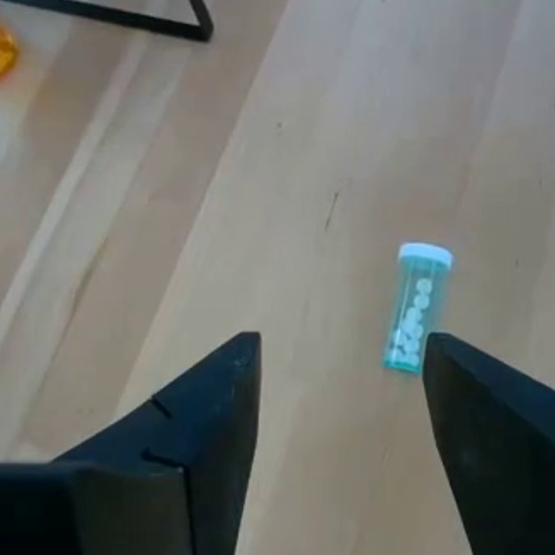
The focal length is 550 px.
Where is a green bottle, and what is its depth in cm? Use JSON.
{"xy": [417, 307], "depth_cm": 28.0}
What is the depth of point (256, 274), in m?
0.308
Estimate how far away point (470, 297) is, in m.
0.285
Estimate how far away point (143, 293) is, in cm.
31.5
